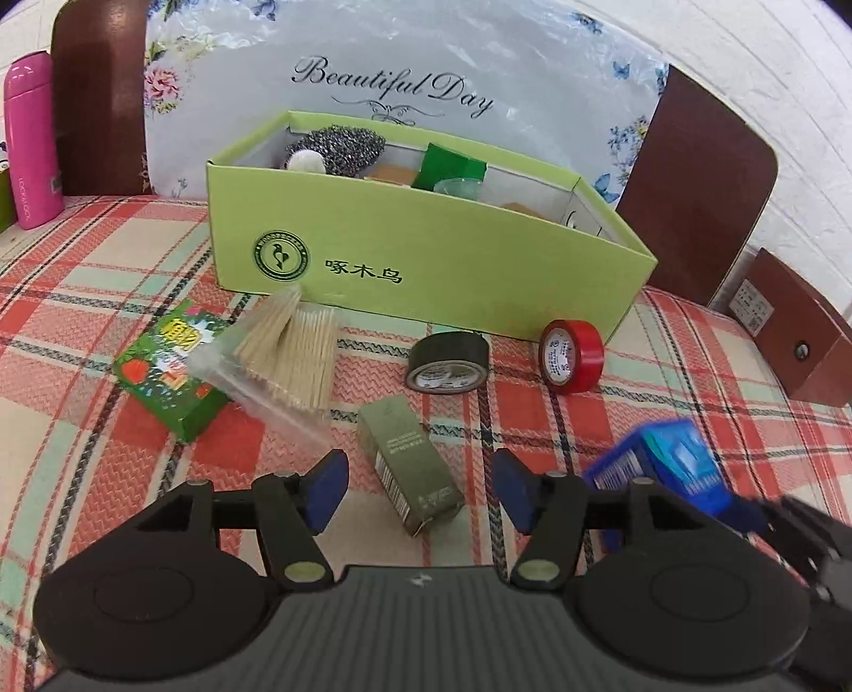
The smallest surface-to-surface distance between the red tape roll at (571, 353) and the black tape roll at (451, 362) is 5.1 centimeters.
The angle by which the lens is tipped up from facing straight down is 46°.
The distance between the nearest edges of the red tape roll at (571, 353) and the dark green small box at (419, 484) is 10.3 centimeters.
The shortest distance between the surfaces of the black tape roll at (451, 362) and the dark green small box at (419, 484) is 2.7 centimeters.
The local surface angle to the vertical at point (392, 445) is 85°.
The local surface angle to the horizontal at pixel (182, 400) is 2°.
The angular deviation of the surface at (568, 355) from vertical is 3°.
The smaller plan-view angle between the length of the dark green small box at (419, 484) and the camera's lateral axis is 62°.
